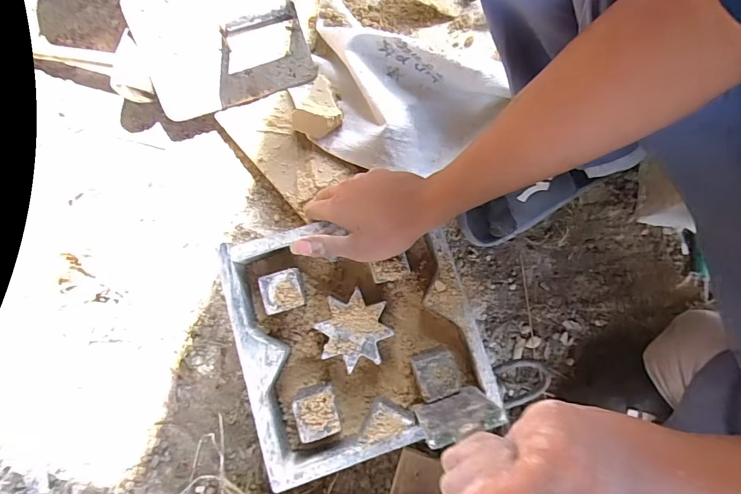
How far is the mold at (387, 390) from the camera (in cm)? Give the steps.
Endpoints: (300, 227), (364, 463)
Physical size ≈ 25.0 cm
Size in pixels = √((364 - 300)² + (463 - 227)²) = 245 px
Focal length ≈ 420 px
Distance from the camera = focal length · physical size / size in pixels = 420 · 25.0 / 245 = 42.9 cm
